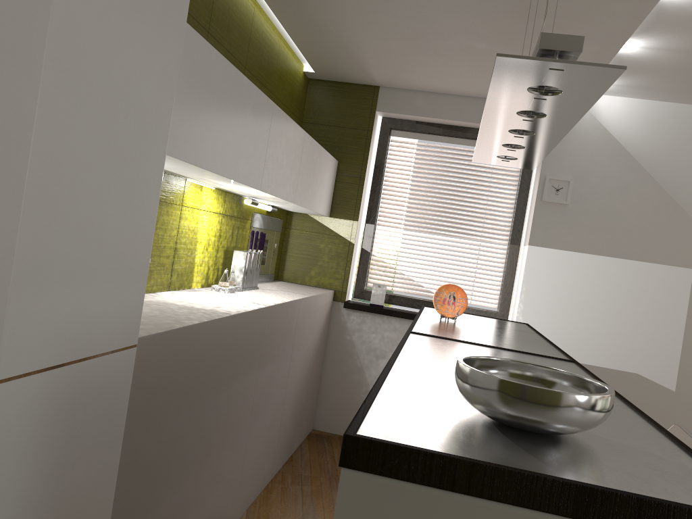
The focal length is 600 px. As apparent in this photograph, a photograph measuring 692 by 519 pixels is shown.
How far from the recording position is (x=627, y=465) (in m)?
1.05

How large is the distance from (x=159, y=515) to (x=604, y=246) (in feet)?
11.1

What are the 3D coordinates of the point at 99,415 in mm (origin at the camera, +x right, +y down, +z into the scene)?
(-634, 401, 1542)

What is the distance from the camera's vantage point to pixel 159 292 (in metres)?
2.74

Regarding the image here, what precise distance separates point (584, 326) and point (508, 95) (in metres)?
2.73

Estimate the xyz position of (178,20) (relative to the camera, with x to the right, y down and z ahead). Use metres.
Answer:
(-0.45, -0.64, 1.61)

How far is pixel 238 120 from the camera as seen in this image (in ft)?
8.16

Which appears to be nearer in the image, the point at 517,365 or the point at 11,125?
the point at 11,125

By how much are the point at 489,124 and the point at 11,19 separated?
171 cm

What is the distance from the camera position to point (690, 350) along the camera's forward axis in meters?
4.06

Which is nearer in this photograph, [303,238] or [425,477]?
[425,477]

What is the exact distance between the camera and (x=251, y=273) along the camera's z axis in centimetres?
356

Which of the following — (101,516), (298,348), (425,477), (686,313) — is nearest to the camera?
(425,477)

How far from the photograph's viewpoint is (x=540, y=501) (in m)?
0.91

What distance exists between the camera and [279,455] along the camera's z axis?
3643 millimetres

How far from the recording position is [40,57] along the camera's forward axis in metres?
1.13

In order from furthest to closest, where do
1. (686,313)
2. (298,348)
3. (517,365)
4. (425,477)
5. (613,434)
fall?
(686,313) → (298,348) → (517,365) → (613,434) → (425,477)

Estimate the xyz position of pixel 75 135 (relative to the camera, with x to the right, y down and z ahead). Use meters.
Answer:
(-0.57, -0.26, 1.27)

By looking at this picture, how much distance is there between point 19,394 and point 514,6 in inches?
102

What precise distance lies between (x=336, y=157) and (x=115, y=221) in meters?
3.23

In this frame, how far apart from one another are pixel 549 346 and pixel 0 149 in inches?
91.6

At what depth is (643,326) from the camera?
13.5 feet

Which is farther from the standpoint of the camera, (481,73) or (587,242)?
(587,242)
